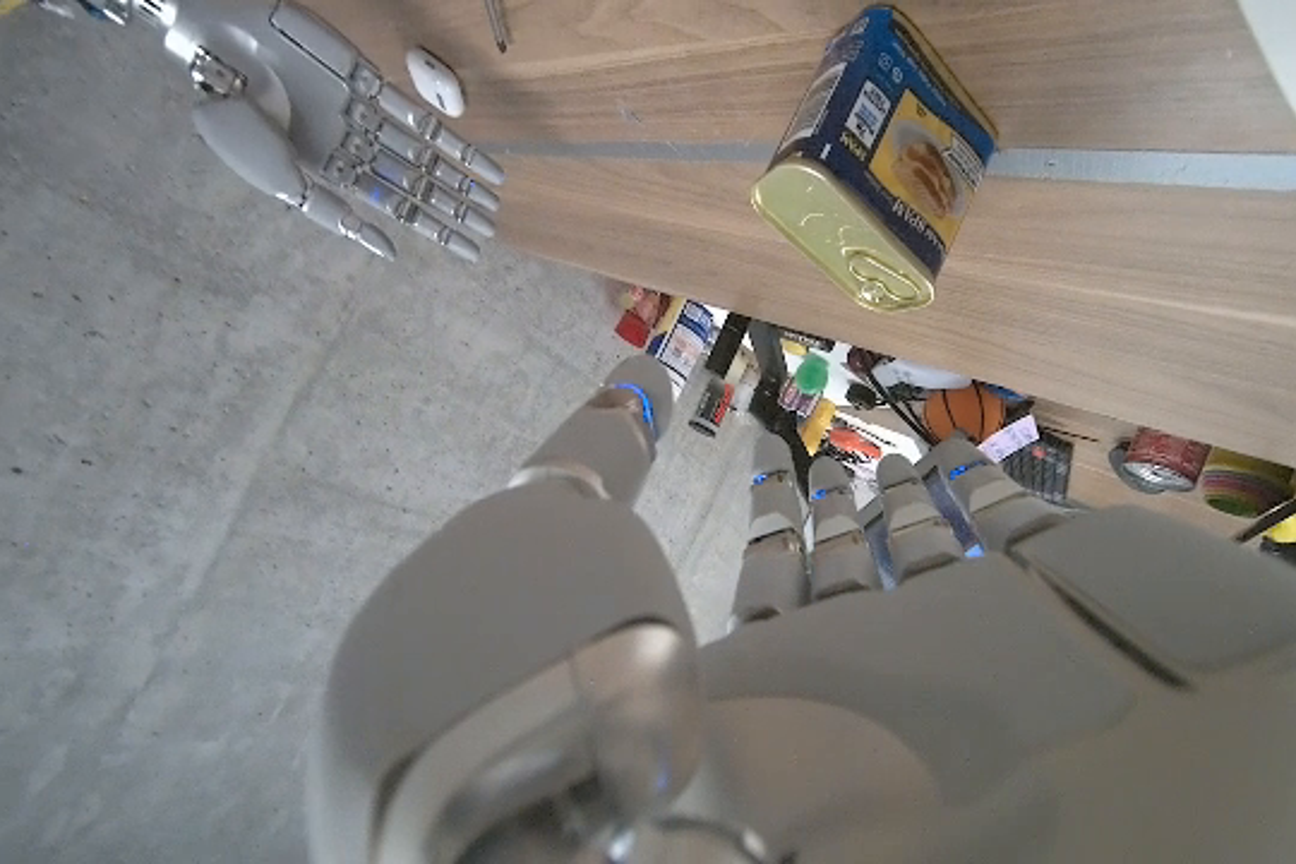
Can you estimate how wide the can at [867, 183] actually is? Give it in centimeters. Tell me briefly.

Around 9.2 centimeters, I'd say.

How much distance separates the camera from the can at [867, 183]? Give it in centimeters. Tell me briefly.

Somewhere near 23.6 centimeters.

